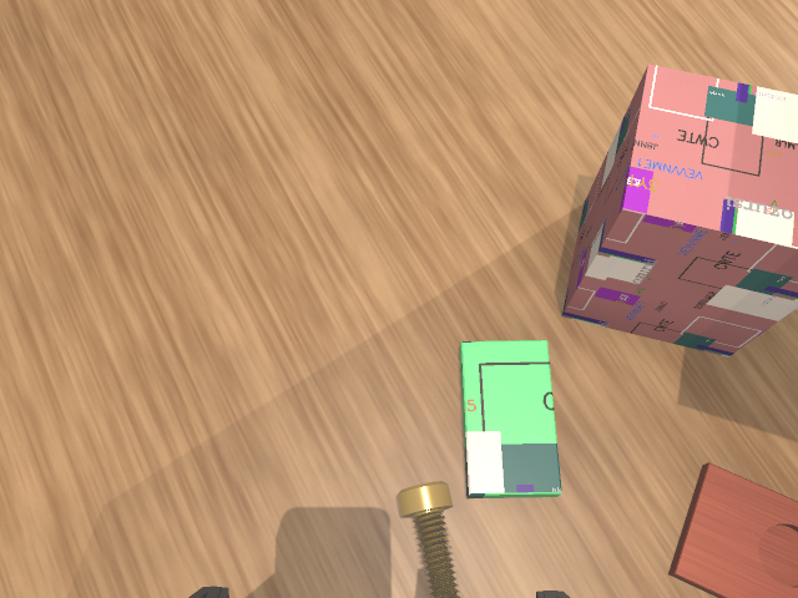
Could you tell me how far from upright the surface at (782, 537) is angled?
90 degrees.
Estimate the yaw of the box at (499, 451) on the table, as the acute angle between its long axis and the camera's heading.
0 degrees.
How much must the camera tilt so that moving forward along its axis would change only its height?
22 degrees.
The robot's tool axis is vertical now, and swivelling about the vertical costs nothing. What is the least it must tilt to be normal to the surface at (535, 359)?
0 degrees.
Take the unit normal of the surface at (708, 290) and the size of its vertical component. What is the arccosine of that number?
90 degrees.
